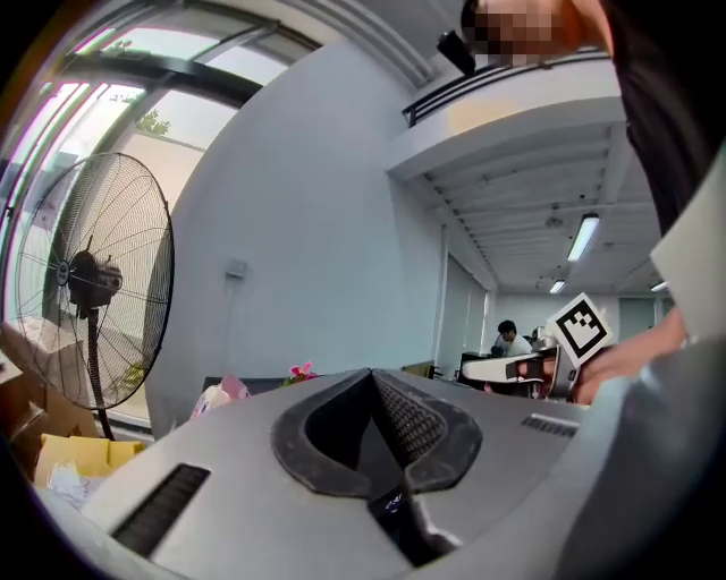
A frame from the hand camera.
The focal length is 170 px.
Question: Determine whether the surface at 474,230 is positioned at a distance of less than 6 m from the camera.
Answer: Yes

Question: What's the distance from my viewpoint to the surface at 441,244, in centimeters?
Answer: About 203.9 cm

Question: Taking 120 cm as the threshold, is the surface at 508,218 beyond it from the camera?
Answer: Yes

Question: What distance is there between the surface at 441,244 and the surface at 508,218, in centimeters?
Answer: About 104.4 cm

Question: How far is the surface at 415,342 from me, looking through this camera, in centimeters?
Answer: About 161.9 cm

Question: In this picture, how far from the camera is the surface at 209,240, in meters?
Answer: About 0.585 m

